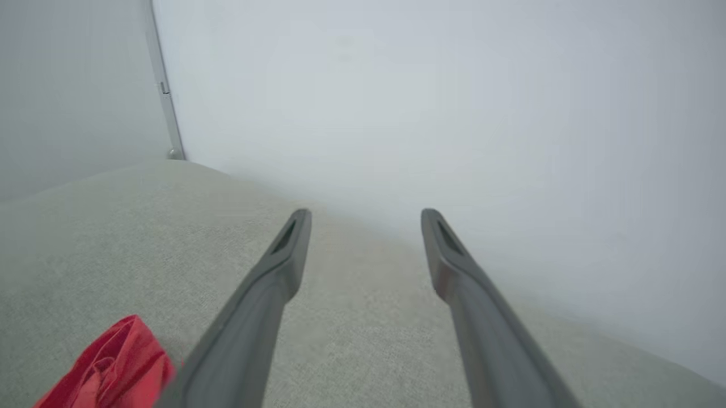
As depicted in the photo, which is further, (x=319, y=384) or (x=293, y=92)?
(x=293, y=92)

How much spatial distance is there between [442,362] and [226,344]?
275mm

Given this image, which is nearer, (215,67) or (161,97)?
(215,67)

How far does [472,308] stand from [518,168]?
46.2 cm

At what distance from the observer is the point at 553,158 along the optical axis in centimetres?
42.9

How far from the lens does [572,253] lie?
464 mm

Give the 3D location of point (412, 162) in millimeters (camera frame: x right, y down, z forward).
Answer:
(102, -75, 550)

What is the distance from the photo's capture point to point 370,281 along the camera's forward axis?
1.186 feet

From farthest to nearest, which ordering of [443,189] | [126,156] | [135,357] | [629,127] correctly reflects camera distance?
[126,156]
[443,189]
[629,127]
[135,357]

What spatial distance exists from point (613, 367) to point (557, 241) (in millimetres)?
215

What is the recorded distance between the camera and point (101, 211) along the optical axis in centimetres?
42.2

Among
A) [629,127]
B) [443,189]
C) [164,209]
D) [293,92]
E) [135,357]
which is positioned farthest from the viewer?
[293,92]

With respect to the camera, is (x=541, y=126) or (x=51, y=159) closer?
(x=541, y=126)

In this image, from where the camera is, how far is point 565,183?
43.2 cm

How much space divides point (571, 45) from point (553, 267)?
1.184 feet

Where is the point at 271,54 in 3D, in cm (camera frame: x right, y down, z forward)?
(-20.5, -33.4, 63.0)

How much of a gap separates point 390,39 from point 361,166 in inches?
9.89

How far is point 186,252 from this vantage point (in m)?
0.362

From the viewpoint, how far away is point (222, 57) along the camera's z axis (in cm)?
71.3

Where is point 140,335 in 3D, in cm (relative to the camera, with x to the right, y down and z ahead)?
(-17.5, 10.8, 21.2)

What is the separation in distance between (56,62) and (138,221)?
1.985 feet

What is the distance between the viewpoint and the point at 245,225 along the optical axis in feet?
1.429

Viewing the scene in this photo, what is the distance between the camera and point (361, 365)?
25.9cm
